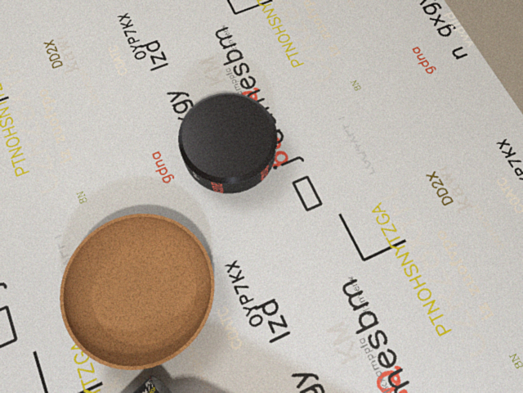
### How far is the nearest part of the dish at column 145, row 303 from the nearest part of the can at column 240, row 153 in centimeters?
4.1 centimeters.

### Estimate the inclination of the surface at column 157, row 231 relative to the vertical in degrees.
45°.

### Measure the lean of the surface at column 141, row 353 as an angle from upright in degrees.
46°.

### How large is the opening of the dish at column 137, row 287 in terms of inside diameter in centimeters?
11.4 centimeters.

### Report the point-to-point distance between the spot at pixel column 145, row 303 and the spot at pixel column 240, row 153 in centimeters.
14.6 centimeters.

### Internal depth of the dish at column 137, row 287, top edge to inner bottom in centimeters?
2.2 centimeters.

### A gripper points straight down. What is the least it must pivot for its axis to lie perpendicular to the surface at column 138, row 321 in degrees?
0°.

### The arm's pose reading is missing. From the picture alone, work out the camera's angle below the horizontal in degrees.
73°.

